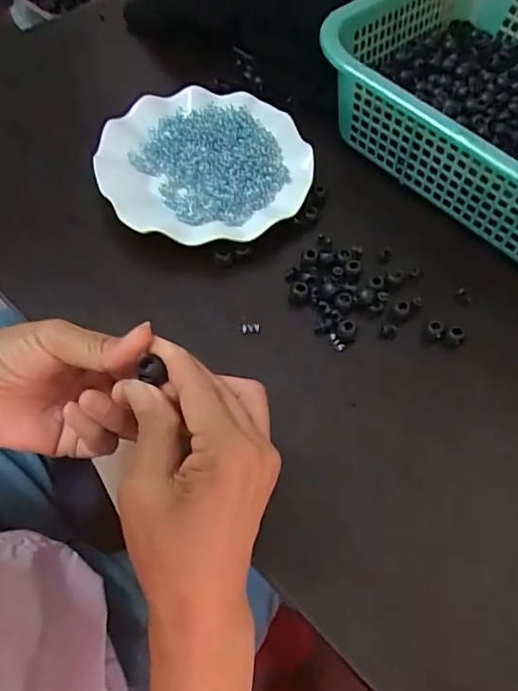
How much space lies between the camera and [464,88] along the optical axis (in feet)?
1.711

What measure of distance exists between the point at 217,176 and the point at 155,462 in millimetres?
290

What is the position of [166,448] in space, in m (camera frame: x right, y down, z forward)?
(-0.044, 0.050, 0.264)

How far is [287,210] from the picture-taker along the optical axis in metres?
0.448

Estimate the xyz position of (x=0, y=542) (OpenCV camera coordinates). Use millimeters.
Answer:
(-192, 146, 410)

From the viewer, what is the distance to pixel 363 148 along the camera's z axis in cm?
50.8

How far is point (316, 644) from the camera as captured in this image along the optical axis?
33.3 cm

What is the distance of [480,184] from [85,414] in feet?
1.103

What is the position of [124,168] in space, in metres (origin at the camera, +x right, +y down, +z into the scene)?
(-0.116, -0.153, 0.474)

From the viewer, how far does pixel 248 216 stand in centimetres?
44.9

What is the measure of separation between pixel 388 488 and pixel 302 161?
27.8 centimetres

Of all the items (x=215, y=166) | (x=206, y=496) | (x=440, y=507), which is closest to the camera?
(x=206, y=496)

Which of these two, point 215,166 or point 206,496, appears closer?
point 206,496

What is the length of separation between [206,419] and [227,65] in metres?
0.482

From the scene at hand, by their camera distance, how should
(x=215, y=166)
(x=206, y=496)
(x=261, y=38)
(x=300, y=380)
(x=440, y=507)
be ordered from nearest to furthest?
(x=206, y=496)
(x=440, y=507)
(x=300, y=380)
(x=215, y=166)
(x=261, y=38)

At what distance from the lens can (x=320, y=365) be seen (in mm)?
410

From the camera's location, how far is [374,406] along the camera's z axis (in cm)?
39.8

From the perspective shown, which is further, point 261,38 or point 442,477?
point 261,38

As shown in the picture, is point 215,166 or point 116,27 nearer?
point 215,166

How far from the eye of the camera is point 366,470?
38.0cm

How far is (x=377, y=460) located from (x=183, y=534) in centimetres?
18.3

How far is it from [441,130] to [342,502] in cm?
28.0

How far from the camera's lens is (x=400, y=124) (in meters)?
0.442
